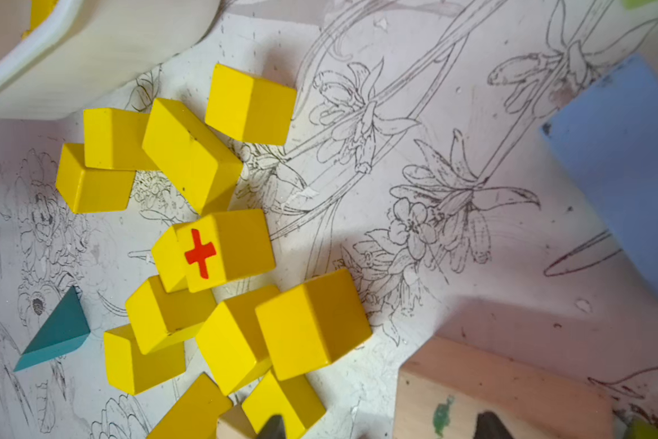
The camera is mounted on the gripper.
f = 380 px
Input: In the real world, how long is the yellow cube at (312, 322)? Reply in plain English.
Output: Physically, the yellow cube at (312, 322) is about 4.0 cm in length.
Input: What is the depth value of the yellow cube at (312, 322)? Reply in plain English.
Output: From the lens, the yellow cube at (312, 322) is about 13.8 cm away.
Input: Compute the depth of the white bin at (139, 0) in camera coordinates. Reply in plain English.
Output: From the viewpoint of this photo, the white bin at (139, 0) is 15.6 cm away.
